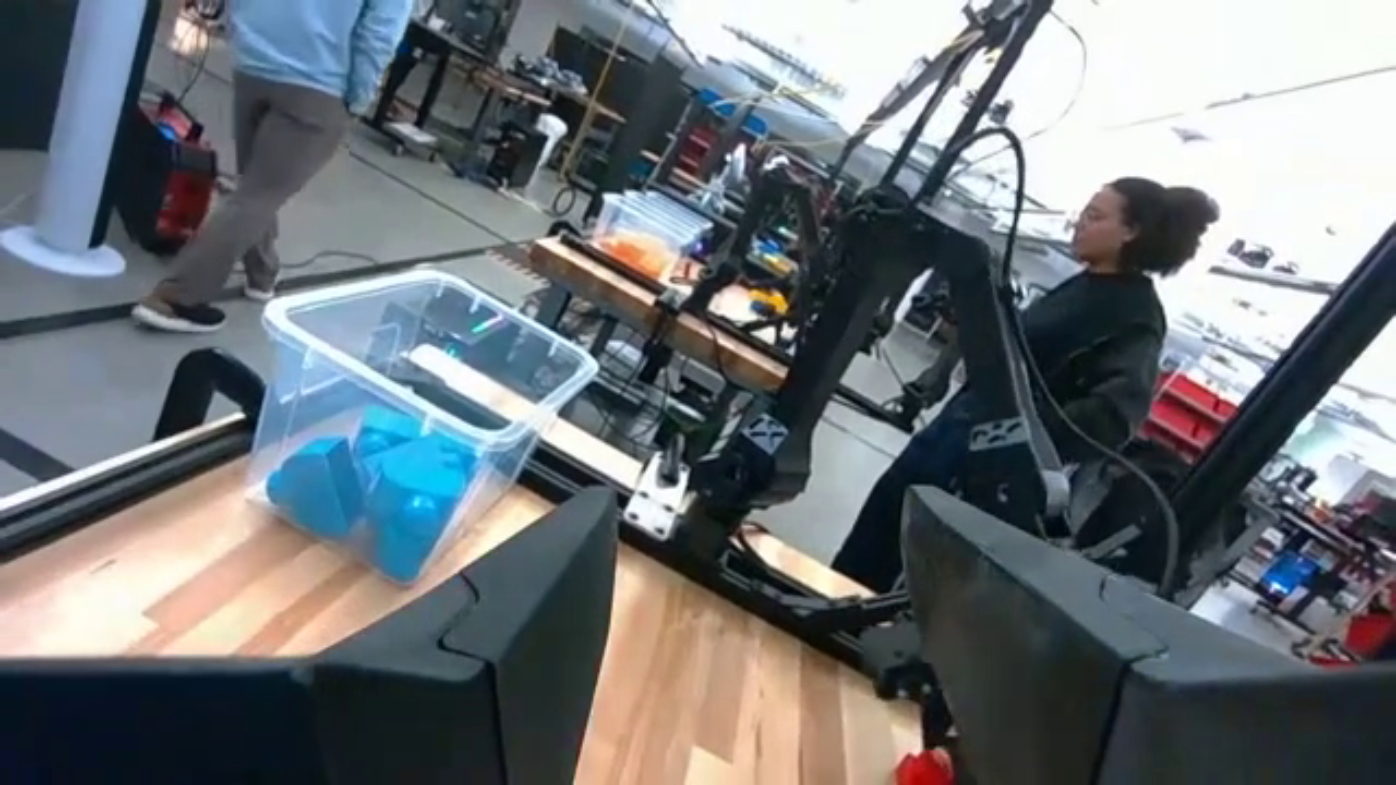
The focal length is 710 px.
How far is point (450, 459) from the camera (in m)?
0.469
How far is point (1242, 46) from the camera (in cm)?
366.2
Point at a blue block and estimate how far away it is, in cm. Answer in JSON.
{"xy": [313, 487], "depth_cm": 49.7}
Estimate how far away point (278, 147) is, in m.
2.155
